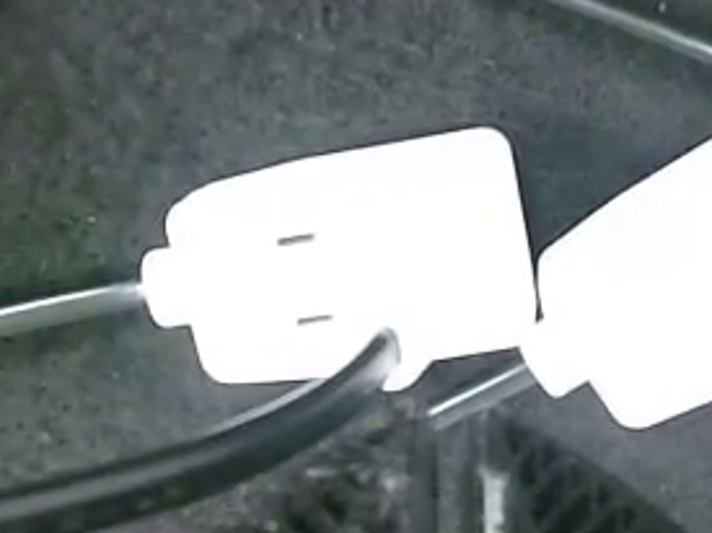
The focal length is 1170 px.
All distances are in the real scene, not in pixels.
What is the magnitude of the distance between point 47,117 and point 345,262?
0.051 m

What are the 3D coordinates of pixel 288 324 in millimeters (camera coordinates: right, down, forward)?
(-9, 8, 170)

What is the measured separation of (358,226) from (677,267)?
4.5 cm

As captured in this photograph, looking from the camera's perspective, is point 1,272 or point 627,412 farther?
point 1,272

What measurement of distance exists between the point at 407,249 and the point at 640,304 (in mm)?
34

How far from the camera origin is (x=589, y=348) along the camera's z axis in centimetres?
16.8

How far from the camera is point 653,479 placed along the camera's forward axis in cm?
19.3

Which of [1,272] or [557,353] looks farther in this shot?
[1,272]

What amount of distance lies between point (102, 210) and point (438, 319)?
0.185 feet

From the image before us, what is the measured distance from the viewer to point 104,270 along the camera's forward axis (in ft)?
0.625

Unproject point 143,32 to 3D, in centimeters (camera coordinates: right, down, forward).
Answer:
(-3.0, -3.4, 17.6)

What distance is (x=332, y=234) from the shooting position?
16.7 centimetres

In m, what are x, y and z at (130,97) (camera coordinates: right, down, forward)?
(-0.033, -0.025, 0.180)

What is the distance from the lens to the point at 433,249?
0.163 metres

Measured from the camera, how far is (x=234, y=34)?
174mm

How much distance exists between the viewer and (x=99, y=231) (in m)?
0.188

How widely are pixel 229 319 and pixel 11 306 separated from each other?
43mm

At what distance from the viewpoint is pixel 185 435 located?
0.659 feet

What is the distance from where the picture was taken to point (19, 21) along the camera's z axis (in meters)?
0.178

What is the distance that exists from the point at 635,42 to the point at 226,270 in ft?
0.220
